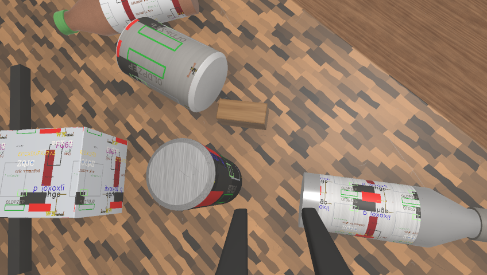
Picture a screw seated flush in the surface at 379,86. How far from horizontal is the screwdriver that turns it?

90 deg

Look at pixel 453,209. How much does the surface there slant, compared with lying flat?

35 deg

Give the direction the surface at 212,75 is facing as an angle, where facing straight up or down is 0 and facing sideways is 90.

90 deg

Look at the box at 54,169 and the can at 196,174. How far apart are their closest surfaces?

96 mm

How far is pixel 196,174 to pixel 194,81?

120 mm

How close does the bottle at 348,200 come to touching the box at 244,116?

66 mm

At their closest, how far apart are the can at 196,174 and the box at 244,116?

42 mm

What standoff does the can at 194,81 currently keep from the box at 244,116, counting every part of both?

14 mm

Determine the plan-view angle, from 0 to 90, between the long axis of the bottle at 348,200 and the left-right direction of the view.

8 deg

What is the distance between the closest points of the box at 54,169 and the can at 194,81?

71 mm

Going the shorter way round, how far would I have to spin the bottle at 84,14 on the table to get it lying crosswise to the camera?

10 deg

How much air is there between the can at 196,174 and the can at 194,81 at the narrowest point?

54 mm

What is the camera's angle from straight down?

14 deg

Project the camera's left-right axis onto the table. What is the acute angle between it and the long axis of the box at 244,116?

9 deg

